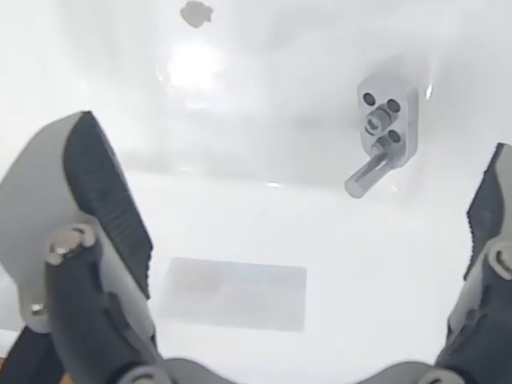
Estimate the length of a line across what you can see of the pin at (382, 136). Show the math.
Physical size ≈ 2.7 cm
Edge pixels: (360, 133), (417, 141)
Size in the image = √((417 − 360)² + (141 − 133)²) = 58 px
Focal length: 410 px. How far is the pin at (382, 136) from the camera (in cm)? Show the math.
Distance = focal length × physical size ÷ size in the image = 410 × 2.7 ÷ 58 = 19.1 cm
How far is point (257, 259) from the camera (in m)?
0.24
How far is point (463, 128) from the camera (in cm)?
19.0
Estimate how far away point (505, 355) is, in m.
0.07
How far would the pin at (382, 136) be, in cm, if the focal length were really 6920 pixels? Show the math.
Distance = focal length × physical size ÷ size in the image = 6920 × 2.7 ÷ 58 = 322.1 cm
